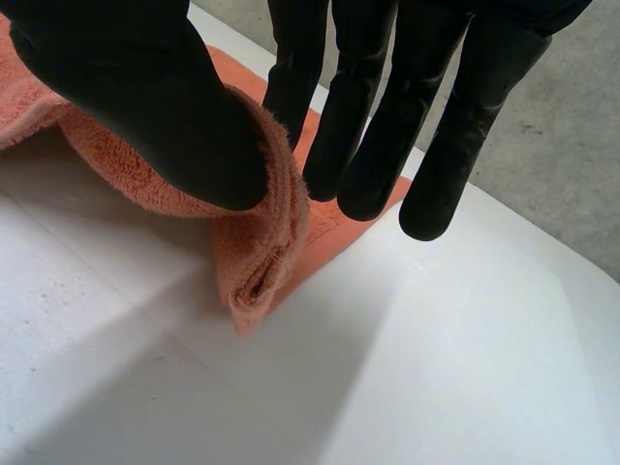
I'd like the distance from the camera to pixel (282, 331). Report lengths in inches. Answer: 7.0 in
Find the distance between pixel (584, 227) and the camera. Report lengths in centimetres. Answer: 55.5 cm
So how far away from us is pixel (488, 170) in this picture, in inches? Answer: 23.0 in
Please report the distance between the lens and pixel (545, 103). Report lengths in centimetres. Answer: 52.3 cm
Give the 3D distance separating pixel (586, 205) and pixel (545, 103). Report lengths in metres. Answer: 0.159 m
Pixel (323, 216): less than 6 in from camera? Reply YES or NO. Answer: NO
